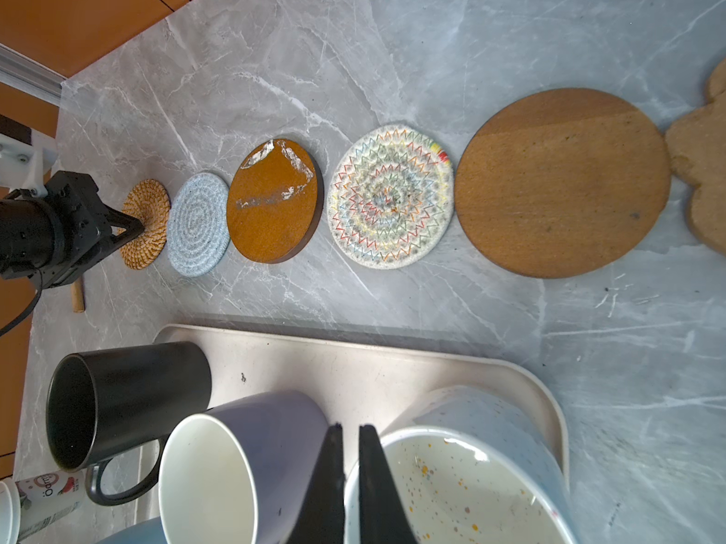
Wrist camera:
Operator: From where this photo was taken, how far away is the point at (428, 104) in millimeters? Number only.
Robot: 237
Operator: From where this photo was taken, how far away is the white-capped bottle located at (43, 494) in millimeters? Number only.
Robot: 361
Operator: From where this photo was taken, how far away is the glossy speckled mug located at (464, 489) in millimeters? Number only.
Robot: 199
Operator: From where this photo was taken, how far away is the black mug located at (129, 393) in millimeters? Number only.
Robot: 243
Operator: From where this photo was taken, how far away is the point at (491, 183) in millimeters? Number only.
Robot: 202
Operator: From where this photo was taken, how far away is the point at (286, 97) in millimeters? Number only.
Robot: 302
